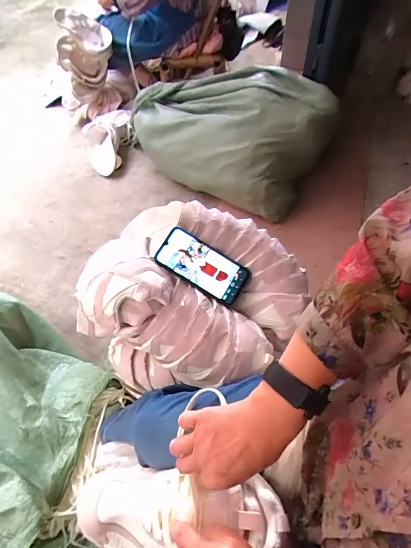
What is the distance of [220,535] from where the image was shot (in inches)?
12.62

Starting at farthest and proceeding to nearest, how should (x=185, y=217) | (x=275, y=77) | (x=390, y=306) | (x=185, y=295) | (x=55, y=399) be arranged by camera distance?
(x=275, y=77)
(x=55, y=399)
(x=185, y=217)
(x=185, y=295)
(x=390, y=306)

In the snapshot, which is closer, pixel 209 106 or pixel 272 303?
pixel 272 303

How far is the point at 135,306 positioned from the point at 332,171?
43.59 inches

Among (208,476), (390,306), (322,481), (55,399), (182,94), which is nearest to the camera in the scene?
(390,306)

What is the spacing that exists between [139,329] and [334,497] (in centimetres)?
36.2

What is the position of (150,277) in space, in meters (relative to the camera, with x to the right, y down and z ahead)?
(-0.090, 0.006, 0.573)

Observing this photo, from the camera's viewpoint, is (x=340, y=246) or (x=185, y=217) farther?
(x=340, y=246)

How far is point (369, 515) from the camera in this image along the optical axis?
0.957 ft

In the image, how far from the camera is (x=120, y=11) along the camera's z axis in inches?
58.52

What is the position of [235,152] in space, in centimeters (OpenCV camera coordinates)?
(10.0, -39.9, 114.9)

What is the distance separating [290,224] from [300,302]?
2.232 ft

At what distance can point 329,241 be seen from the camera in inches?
50.37

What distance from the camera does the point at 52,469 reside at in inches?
27.99

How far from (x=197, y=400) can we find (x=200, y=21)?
161.7cm

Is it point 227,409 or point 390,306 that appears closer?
point 390,306

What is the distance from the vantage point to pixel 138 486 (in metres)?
0.42

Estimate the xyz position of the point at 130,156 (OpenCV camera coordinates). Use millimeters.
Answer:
(-349, -545, 1635)

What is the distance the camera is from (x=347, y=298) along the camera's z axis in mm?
307

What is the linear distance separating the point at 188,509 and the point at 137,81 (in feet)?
5.74

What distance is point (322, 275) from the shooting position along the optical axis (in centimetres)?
116.5

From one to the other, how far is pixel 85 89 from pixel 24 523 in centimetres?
164.3

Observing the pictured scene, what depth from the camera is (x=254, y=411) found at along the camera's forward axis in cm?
33.3
